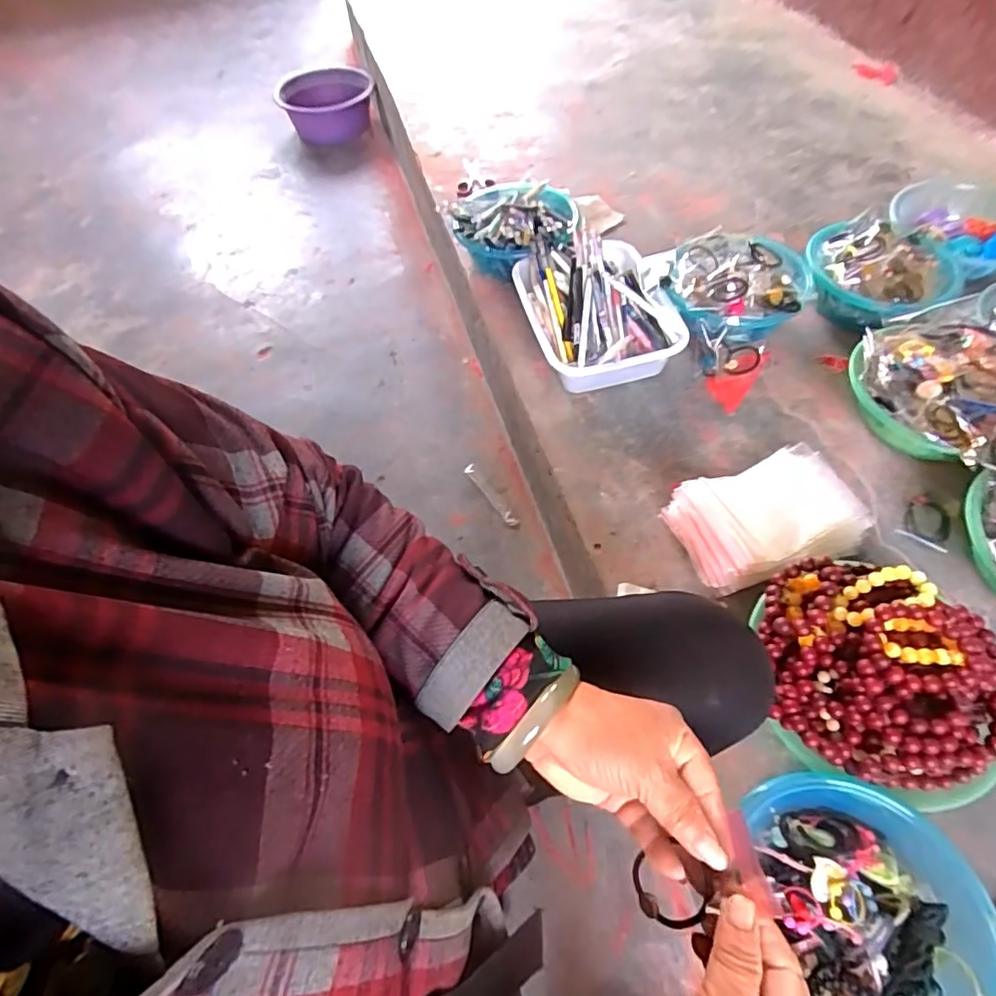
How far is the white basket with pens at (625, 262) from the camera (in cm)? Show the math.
Edge pixels: (602, 240), (660, 373)
True span ≈ 22.5 cm
Apparent span = √((660 - 602)² + (373 - 240)²) = 145 px
Focal length ≈ 580 px
Distance = focal length × true span / apparent span = 580 × 22.5 / 145 = 90.0 cm
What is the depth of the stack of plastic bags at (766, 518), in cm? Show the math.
Edge pixels: (683, 549), (852, 490)
True span ≈ 22.0 cm
Apparent span = √((852 - 683)² + (549 - 490)²) = 179 px
Distance = focal length × true span / apparent span = 580 × 22.0 / 179 = 71.3 cm
